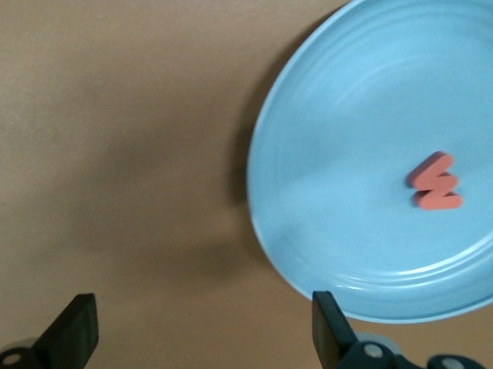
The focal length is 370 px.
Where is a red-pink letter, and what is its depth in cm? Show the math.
Pixel: (435, 182)
Endpoints: (427, 158), (439, 209)
Apparent size = √((439 - 427)² + (209 - 158)²) = 52 px
True size ≈ 3.1 cm
Distance = focal length × true size / apparent size = 370 × 3.1 / 52 = 22.1 cm
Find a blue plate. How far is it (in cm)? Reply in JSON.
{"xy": [398, 139], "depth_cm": 20.3}
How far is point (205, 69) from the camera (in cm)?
19.2
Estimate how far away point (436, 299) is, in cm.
22.7
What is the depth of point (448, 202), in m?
0.21
